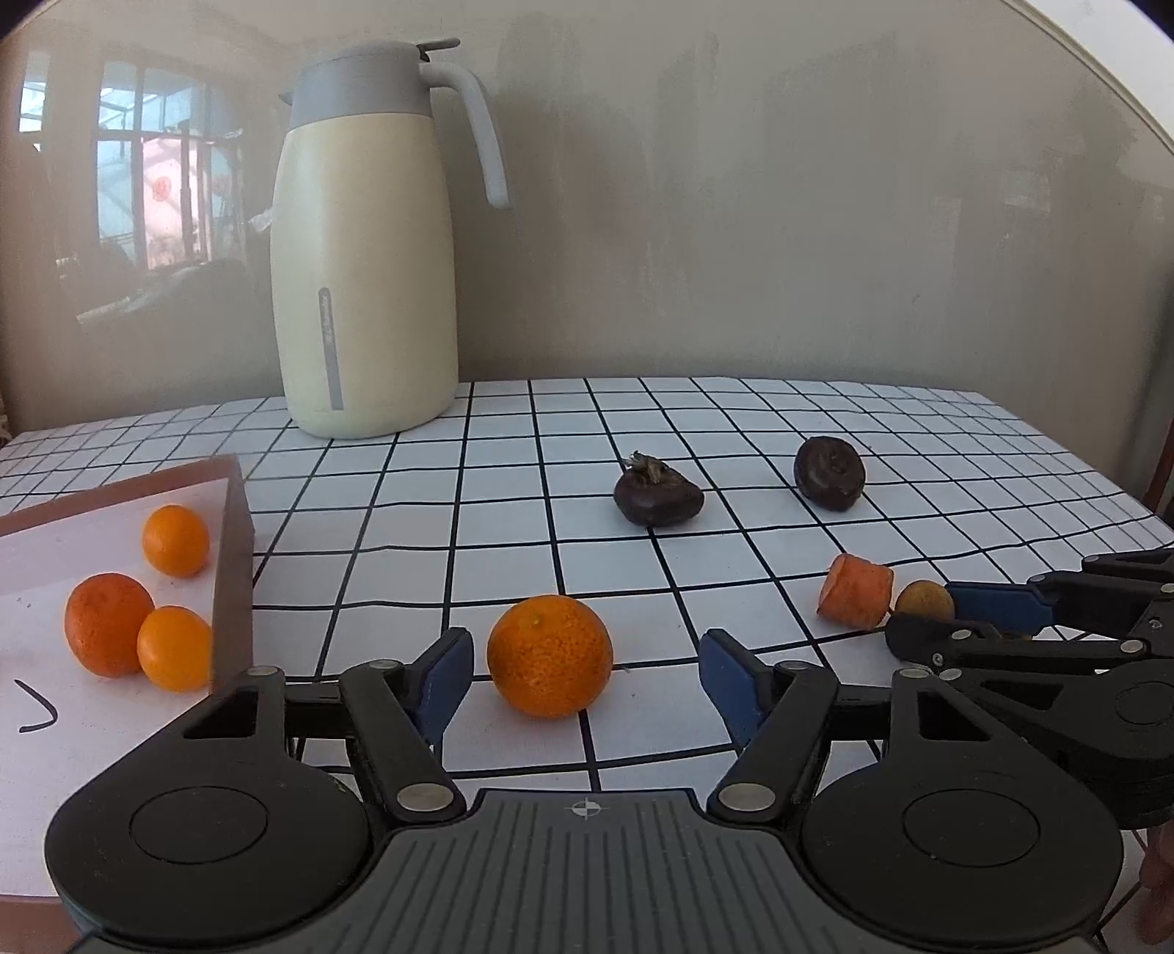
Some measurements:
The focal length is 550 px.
Q1. Which way along the image's horizontal axis does the mandarin at (549, 655) need to go to meet the cream thermal jug at (367, 243)? Reply with left or right.
A1. Left.

Q2. Up or down: where is the mandarin at (549, 655) in the image relative to the cream thermal jug at (367, 243)?
A2. Down.

Q3. Please say whether the mandarin at (549, 655) is narrow enough for gripper fingers that open to 6.2cm. (yes/no)
A3. Yes.

Q4. Moving the mandarin at (549, 655) so it sits at the cream thermal jug at (367, 243): farther from the camera, or closer to the camera?
A4. Farther.

